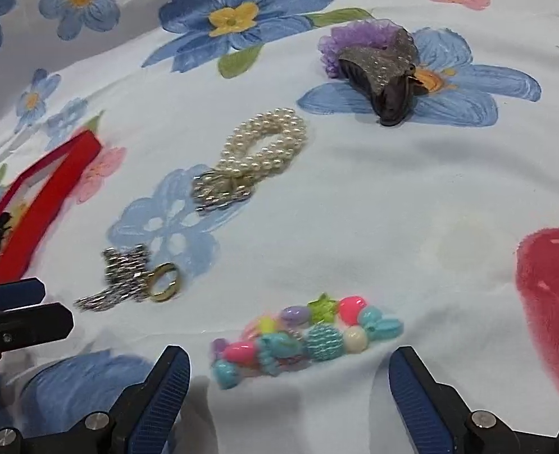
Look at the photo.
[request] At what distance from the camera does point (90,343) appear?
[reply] approx. 0.171 m
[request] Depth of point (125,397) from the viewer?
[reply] approx. 0.080 m
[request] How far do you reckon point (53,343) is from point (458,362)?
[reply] approx. 0.228 m
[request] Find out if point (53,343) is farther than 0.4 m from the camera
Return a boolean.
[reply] false
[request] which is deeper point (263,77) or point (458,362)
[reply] point (263,77)
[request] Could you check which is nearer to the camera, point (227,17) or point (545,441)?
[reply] point (545,441)
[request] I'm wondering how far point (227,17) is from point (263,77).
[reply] approx. 0.232 m
